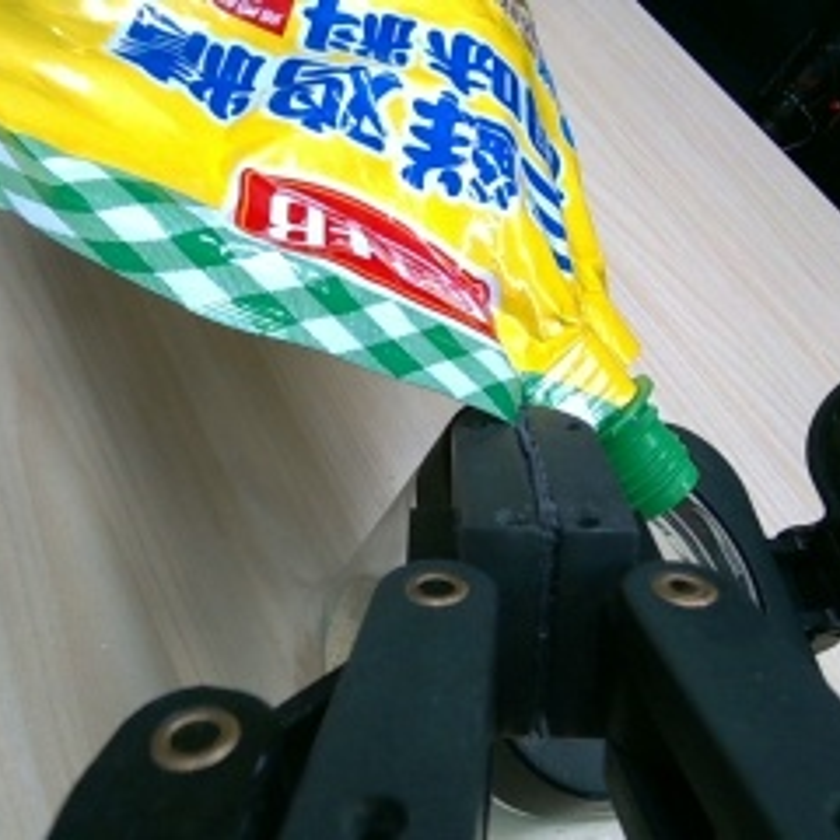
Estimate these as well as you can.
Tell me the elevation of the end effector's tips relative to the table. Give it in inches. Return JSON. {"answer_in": 4.1}
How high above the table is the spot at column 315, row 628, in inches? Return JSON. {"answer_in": 0.0}
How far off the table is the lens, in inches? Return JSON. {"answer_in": 7.2}
